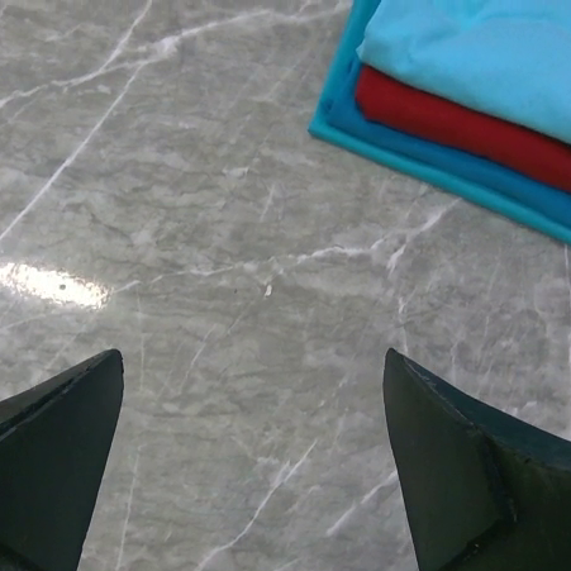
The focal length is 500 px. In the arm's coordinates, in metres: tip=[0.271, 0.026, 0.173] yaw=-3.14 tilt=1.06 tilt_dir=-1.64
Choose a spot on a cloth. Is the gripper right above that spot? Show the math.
Cloth: pixel (490, 199)
Spot straight below the gripper: (228, 377)
Gap right in the image: about 0.180 m
Gap up in the image: about 0.125 m
Image right, in the arm's axes = (cos(yaw), sin(yaw)) = (cos(-3.14), sin(-3.14)) = (-1.000, -0.002)
Image up, in the arm's axes = (-sin(yaw), cos(yaw)) = (0.002, -1.000)
Move = gap right * image right + gap up * image up = 0.180 * (-1.000, -0.002) + 0.125 * (0.002, -1.000) = (-0.180, -0.125) m
Goal = tip + move = (0.271, 0.026) + (-0.180, -0.125) = (0.091, -0.099) m
Length of the move = sqrt((-0.180)^2 + (-0.125)^2) = 0.219 m
Lined up (within 0.02 m)? 0.219 >= 0.02, so no
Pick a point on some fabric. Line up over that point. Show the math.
Fabric: pixel (564, 69)
Spot straight below the gripper: (228, 377)
Gap right in the image: about 0.189 m
Gap up in the image: about 0.179 m
Image right, in the arm's axes = (cos(yaw), sin(yaw)) = (cos(-3.14), sin(-3.14)) = (-1.000, -0.002)
Image up, in the arm's axes = (-sin(yaw), cos(yaw)) = (0.002, -1.000)
Move = gap right * image right + gap up * image up = 0.189 * (-1.000, -0.002) + 0.179 * (0.002, -1.000) = (-0.189, -0.179) m
Goal = tip + move = (0.271, 0.026) + (-0.189, -0.179) = (0.082, -0.153) m
Length of the move = sqrt((-0.189)^2 + (-0.179)^2) = 0.260 m
Already lined up (within 0.02 m)? 0.260 >= 0.02, so no
